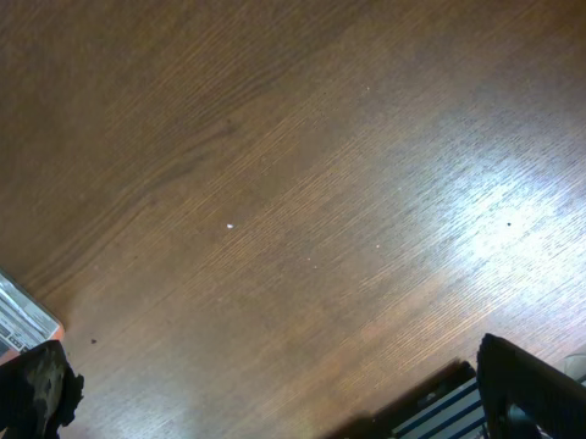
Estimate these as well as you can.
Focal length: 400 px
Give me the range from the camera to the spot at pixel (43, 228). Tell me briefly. Roughly 0.337m from the viewpoint.
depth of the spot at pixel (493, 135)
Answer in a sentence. Its depth is about 0.347m.
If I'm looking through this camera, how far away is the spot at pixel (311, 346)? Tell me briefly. 0.394m.
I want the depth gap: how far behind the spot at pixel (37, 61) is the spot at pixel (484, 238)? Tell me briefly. Around 0.076m deeper.
